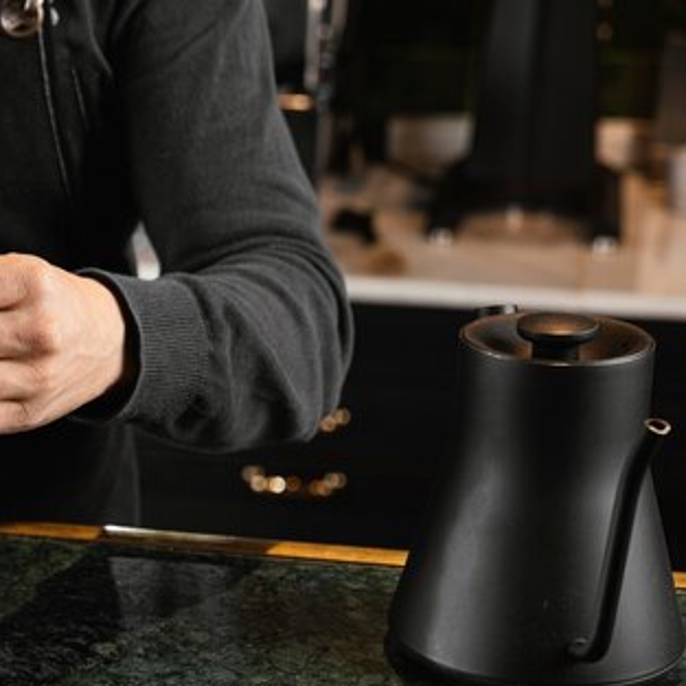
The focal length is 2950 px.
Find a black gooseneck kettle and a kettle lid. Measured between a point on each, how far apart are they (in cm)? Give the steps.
Black gooseneck kettle: at (544, 520), depth: about 140.7 cm
Kettle lid: at (557, 338), depth: about 140.2 cm
Difference across the image: about 8.7 cm
Depth difference = 140.7 - 140.2 = 0.5 cm
Distance = sqrt(difference across the image^2 + depth difference^2) = sqrt(8.7^2 + 0.5^2) = 8.7 cm
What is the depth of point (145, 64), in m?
1.792
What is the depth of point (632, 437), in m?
1.400
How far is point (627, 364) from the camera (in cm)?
139.0
